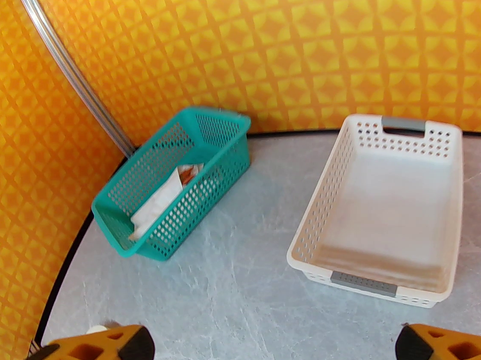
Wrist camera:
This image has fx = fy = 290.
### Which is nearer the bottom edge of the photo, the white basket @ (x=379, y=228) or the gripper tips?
the gripper tips

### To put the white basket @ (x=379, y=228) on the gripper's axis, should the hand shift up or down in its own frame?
down

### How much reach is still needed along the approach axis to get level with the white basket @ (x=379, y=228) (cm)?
approx. 29.2cm

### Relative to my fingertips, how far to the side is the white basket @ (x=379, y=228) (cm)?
right: 16.8cm

